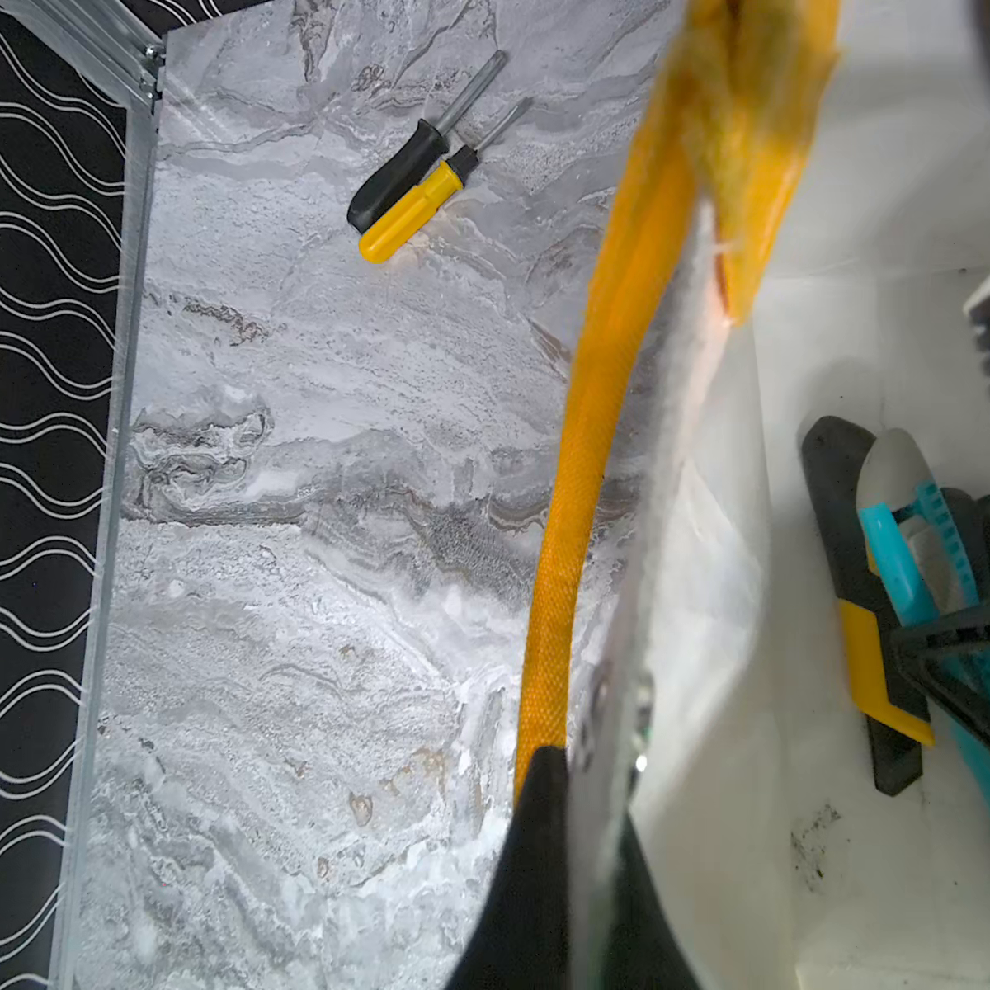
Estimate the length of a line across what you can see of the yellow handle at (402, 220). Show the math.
Actual size: about 7.4 cm
Edge pixels: (364, 257), (454, 171)
Size in pixels = sqrt((454 - 364)^2 + (257 - 171)^2) = 124 px
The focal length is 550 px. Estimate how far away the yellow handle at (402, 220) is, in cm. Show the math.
Depth = focal length * actual size / size in pixels = 550 * 7.4 / 124 = 32.8 cm
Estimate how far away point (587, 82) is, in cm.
34.6
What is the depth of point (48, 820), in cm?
33.8
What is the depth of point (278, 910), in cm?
29.1
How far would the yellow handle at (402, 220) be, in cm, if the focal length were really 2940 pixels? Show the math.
Depth = focal length * actual size / size in pixels = 2940 * 7.4 / 124 = 175.5 cm
